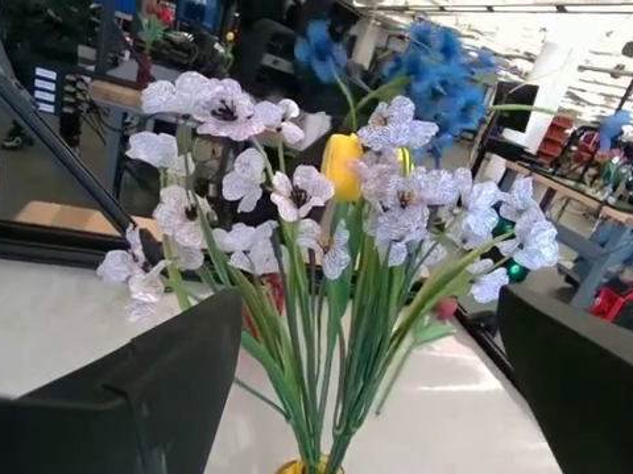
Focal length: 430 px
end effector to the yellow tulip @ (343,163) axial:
16.2 centimetres
